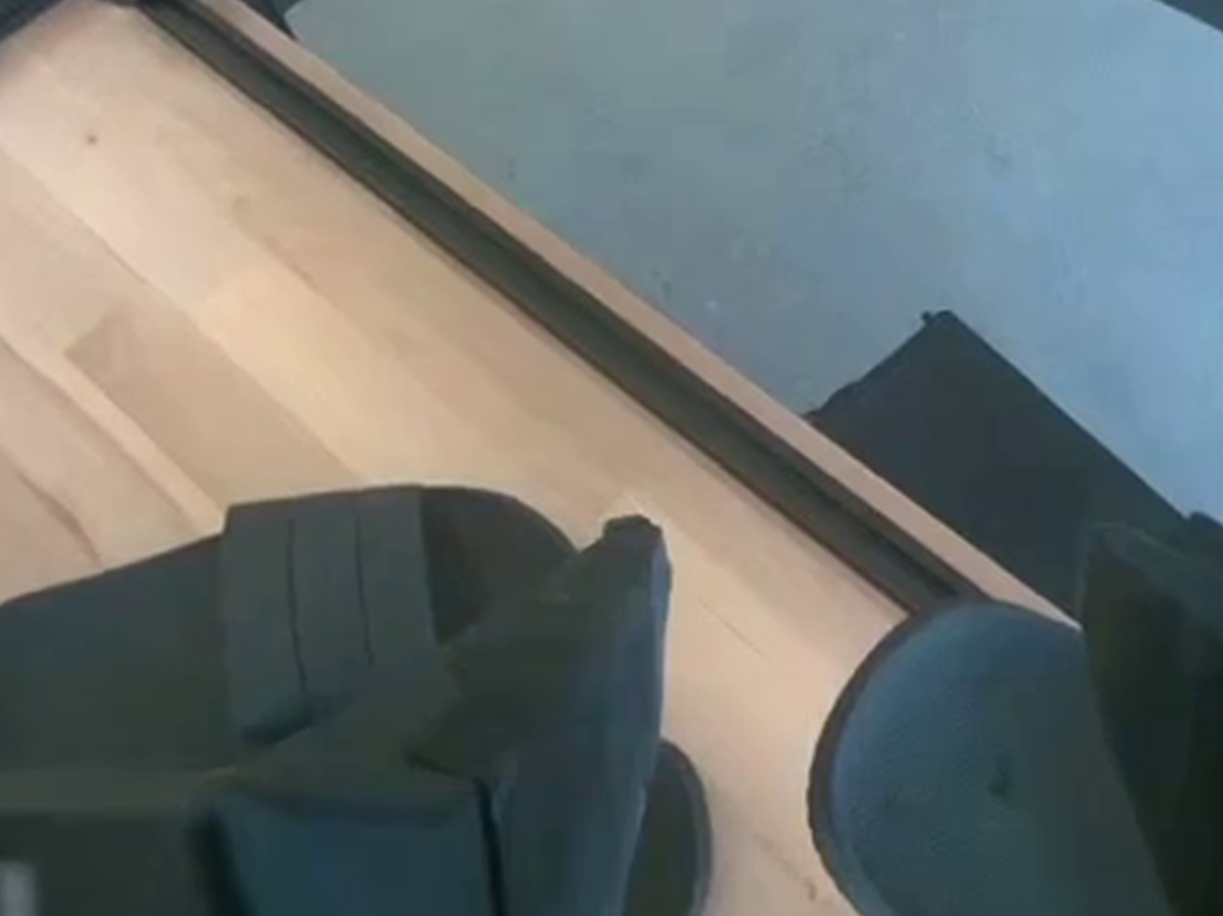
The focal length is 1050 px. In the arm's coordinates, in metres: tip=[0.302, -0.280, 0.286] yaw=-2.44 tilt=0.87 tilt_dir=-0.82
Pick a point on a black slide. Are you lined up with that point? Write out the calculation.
Black slide: at (153, 668)
Spot straight below the gripper: (855, 800)
Gap right in the image ≈ -0.250 m
Gap up in the image ≈ 0.070 m
Image right, in the arm's axes = (cos(yaw), sin(yaw)) = (cos(-2.44), sin(-2.44)) = (-0.764, -0.645)
Image up, in the arm's axes = (-sin(yaw), cos(yaw)) = (0.645, -0.764)
Move = gap right × image right + gap up × image up = -0.250 × (-0.764, -0.645) + 0.070 × (0.645, -0.764) = (0.236, 0.108) m
Goal = tip + move = (0.302, -0.280) + (0.236, 0.108) = (0.538, -0.172) m
Length of the move = √(0.236² + 0.108²) = 0.260 m
Lined up (within 0.02 m)? 0.260 ≥ 0.02, so no
